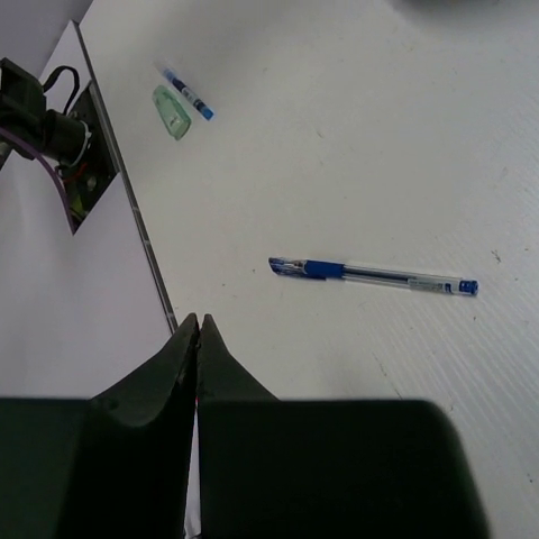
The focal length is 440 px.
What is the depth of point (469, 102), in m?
0.270
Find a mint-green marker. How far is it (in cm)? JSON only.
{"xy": [172, 112], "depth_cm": 48.2}
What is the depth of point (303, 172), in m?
0.352
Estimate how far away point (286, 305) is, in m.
0.340
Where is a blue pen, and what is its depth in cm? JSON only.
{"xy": [370, 273], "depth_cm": 29.4}
